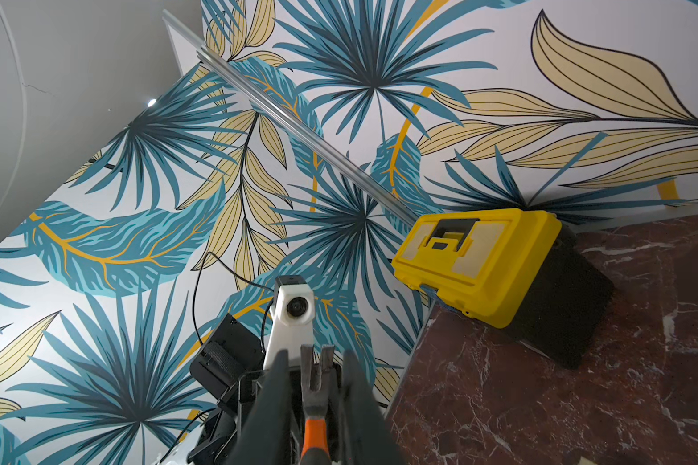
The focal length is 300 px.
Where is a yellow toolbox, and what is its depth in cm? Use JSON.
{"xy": [494, 263], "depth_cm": 42.2}
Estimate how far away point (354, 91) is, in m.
0.683
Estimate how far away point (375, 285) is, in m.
0.862
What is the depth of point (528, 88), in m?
0.463
